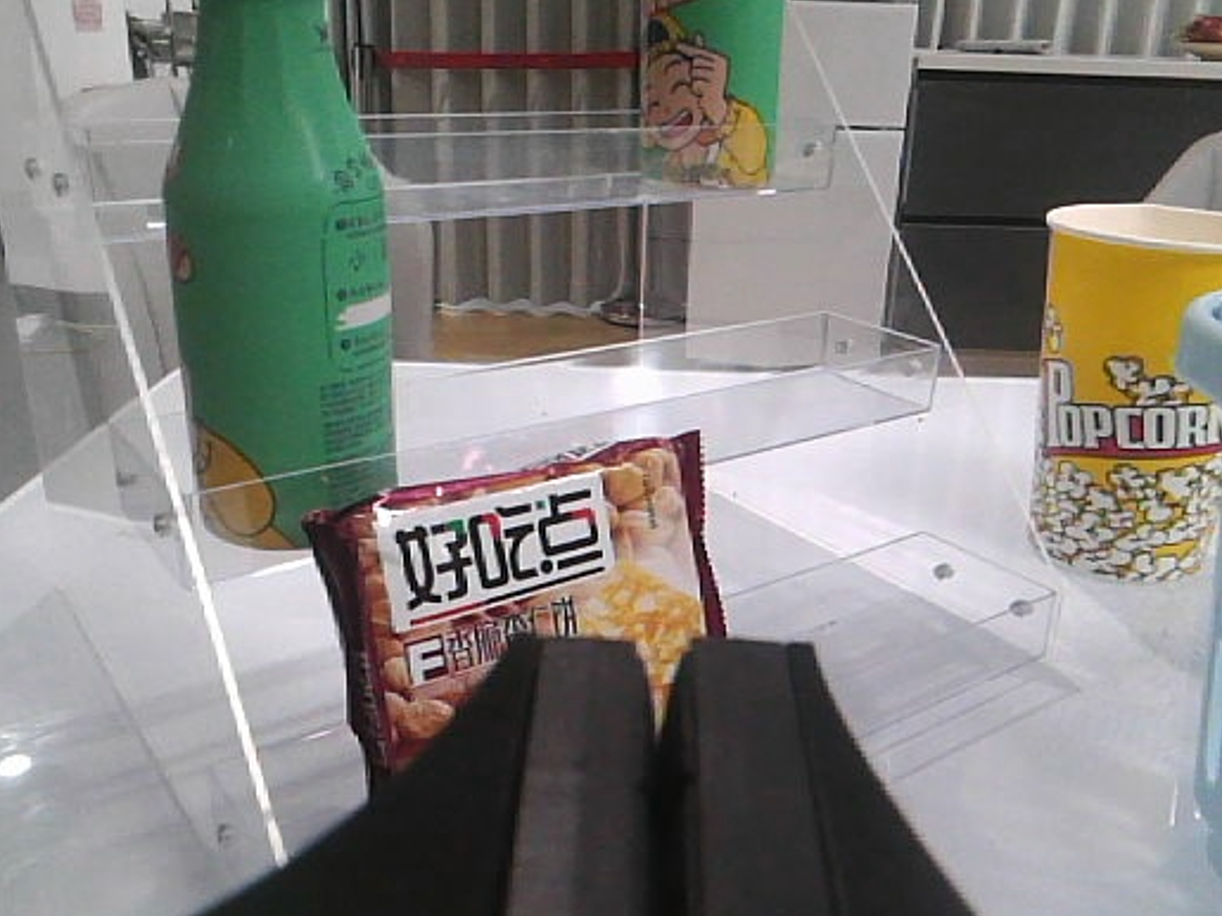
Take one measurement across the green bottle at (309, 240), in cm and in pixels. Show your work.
Physical size ≈ 6.5 cm
Endpoints: (167, 250), (387, 236)
Size in pixels = sqrt((387 - 167)^2 + (250 - 236)^2) = 220 px
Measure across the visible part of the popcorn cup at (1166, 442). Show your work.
Physical size ≈ 19.6 cm
Endpoints: (1158, 581), (1180, 206)
Size in pixels = sqrt((1180 - 1158)^2 + (581 - 206)^2) = 376 px
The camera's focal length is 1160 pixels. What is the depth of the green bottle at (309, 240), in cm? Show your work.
Depth = focal length * physical size / size in pixels = 1160 * 6.5 / 220 = 34.3 cm
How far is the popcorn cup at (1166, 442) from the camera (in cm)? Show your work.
Depth = focal length * physical size / size in pixels = 1160 * 19.6 / 376 = 60.5 cm
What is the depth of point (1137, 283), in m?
0.54
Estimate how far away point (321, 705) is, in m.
0.47
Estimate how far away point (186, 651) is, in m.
0.51
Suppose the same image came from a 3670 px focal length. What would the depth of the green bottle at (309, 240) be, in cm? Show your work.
Depth = focal length * physical size / size in pixels = 3670 * 6.5 / 220 = 108.4 cm
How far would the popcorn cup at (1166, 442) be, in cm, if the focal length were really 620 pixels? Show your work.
Depth = focal length * physical size / size in pixels = 620 * 19.6 / 376 = 32.3 cm
